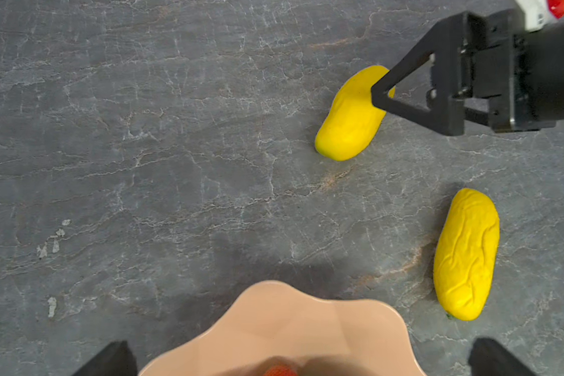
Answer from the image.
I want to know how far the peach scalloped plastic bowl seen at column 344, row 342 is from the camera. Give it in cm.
Roughly 27 cm.
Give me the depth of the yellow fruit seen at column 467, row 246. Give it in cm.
About 31 cm.
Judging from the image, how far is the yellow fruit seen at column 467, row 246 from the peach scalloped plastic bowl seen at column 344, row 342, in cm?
Looks like 14 cm.
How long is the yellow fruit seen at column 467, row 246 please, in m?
Somewhere around 0.12 m.
